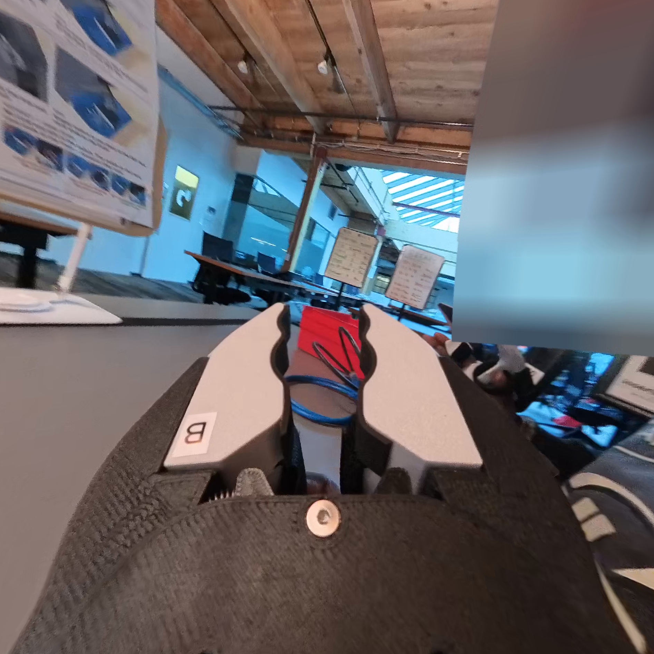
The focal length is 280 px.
Question: For this photo, is the red box located at (322, 326) or point (404, 159) closer to the camera?
Answer: red box located at (322, 326)

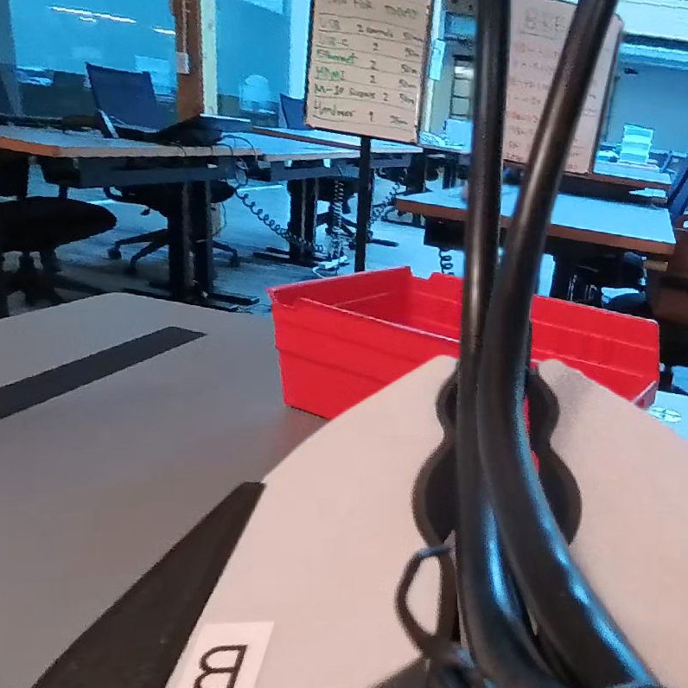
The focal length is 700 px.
Question: For this photo, is point (191, 15) or the red bin located at (391, 334) closer to the camera?
Answer: red bin located at (391, 334)

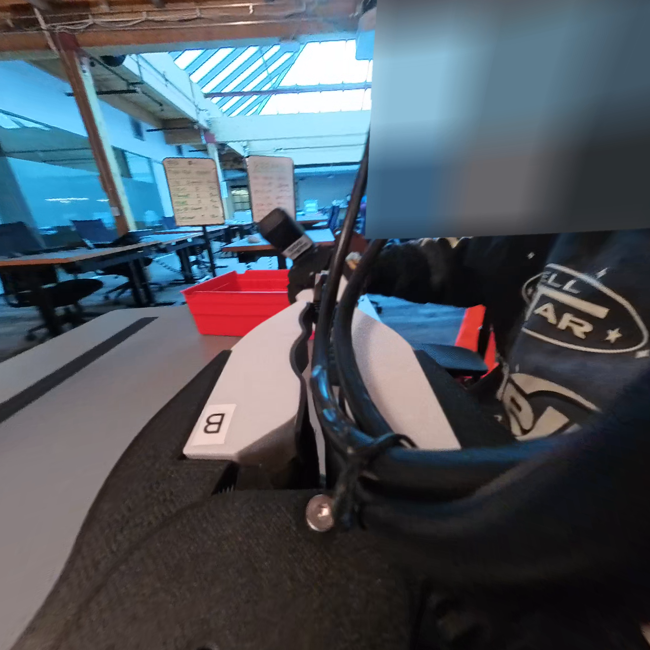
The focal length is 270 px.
Question: For this photo, is the grey table located at (88, 387) or point (20, 441) closer to the camera?
Answer: point (20, 441)

